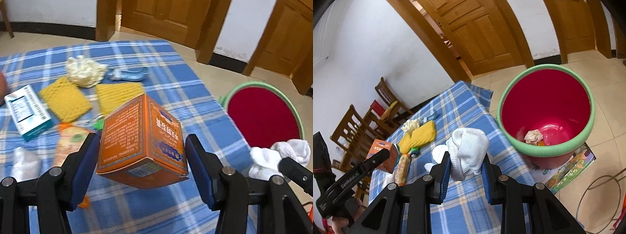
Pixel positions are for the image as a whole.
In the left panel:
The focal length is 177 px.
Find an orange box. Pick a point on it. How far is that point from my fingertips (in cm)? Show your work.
Where the fingertips would meet: pixel (144, 137), depth ≈ 13.1 cm
Orange box: pixel (142, 147), depth ≈ 8.8 cm
Forward = object depth − fingertip depth = 8.8 − 13.1 = -4.3 cm
Right of the fingertips ≈ -0.1 cm
Down from the fingertips ≈ -0.6 cm
Total distance = √(forward² + right² + down²) = √((-4.3)² + (-0.1)² + (-0.6)²) = 4.3 cm
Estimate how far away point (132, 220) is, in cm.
15.6
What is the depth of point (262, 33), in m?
1.150
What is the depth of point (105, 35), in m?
1.432
